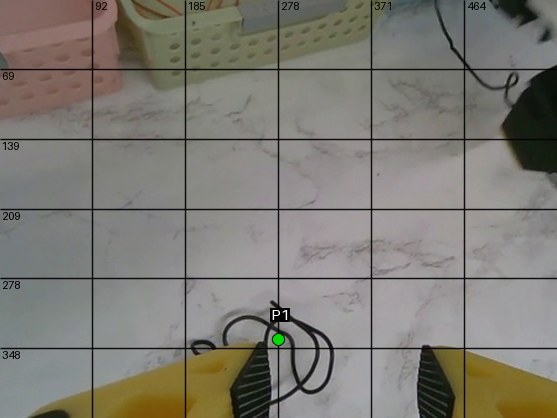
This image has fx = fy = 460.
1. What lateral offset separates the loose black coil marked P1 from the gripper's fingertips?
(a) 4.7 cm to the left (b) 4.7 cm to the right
a
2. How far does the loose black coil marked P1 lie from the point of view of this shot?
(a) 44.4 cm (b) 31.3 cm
b
